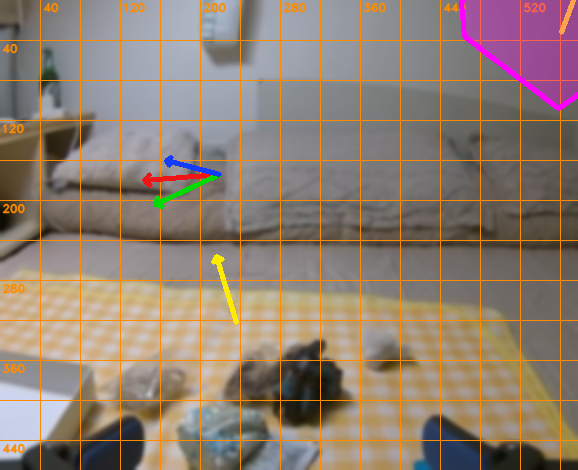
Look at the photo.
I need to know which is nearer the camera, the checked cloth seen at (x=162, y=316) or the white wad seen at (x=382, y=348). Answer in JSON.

{"value": "white wad"}

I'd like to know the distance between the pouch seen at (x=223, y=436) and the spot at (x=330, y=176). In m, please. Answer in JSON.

{"value_m": 0.836}

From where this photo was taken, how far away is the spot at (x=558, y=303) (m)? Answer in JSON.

{"value_m": 0.756}

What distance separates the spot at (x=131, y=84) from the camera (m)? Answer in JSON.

{"value_m": 1.333}

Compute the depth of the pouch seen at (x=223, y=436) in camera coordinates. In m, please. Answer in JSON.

{"value_m": 0.366}

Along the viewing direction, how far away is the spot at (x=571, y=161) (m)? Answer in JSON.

{"value_m": 1.180}

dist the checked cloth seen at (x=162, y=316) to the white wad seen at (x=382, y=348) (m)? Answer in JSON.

{"value_m": 0.368}

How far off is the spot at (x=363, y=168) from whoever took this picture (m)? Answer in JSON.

{"value_m": 1.138}

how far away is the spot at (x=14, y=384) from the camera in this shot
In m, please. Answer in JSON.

{"value_m": 0.466}

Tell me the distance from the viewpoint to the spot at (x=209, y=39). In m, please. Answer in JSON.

{"value_m": 1.200}

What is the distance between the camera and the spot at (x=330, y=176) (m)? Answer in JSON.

{"value_m": 1.111}

